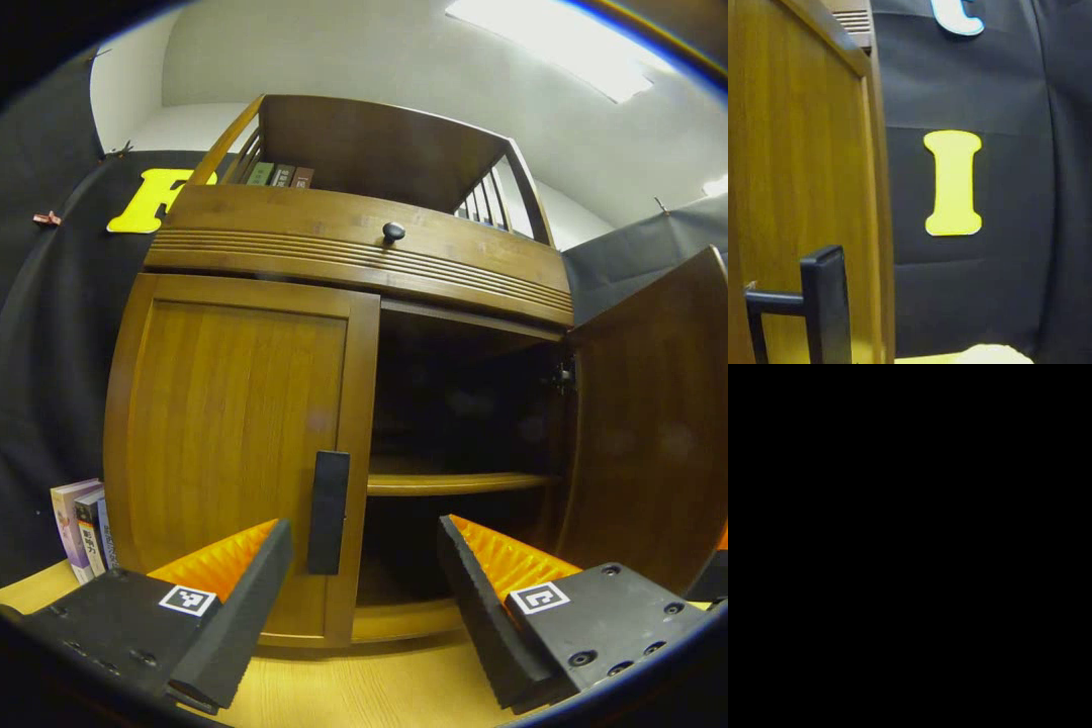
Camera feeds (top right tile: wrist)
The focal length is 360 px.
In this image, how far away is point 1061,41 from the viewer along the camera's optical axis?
2.165 ft

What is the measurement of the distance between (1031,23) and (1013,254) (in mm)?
572

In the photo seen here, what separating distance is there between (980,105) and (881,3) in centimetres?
29.0

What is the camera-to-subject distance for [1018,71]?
0.69m

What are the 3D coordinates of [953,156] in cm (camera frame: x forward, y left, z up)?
(63.5, -7.9, 5.2)

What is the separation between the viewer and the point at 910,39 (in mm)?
627

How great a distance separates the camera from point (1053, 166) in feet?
2.31

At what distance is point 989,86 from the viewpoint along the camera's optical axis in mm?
667

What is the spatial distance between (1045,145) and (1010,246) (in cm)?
24.1

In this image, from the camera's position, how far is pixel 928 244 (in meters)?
0.62

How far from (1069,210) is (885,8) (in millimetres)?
562

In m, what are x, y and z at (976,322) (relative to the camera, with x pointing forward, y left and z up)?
(0.640, -0.142, -0.303)

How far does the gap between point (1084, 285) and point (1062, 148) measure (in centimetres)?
30.5

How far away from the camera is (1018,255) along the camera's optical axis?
0.67 metres

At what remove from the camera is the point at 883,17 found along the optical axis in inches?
24.19

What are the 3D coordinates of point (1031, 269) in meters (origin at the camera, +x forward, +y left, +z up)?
(0.679, -0.255, -0.192)

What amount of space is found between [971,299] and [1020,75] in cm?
51.2

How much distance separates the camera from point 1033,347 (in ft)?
2.23
